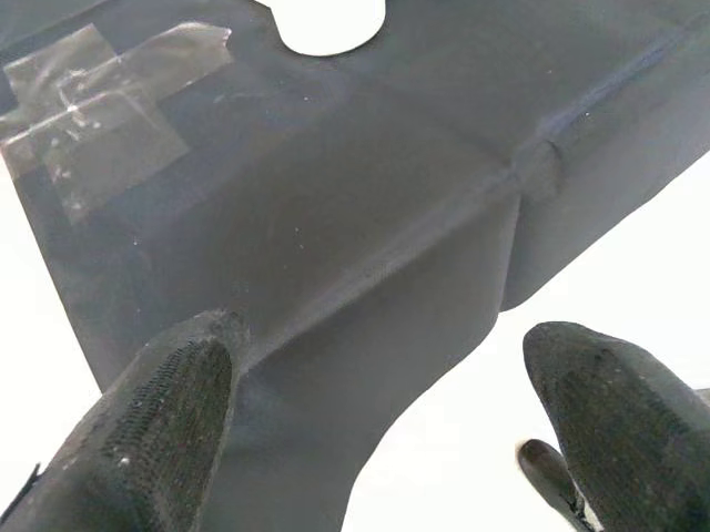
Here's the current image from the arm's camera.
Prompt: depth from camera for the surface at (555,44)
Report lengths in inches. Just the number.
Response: 9.0

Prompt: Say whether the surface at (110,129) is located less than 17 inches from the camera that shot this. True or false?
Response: true

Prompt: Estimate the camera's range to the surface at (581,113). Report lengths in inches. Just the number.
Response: 8.2

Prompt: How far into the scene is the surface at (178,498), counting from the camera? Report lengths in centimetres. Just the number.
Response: 6.5

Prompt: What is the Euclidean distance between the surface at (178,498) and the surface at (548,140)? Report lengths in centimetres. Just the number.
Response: 20.4

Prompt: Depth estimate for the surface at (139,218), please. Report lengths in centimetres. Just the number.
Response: 21.4

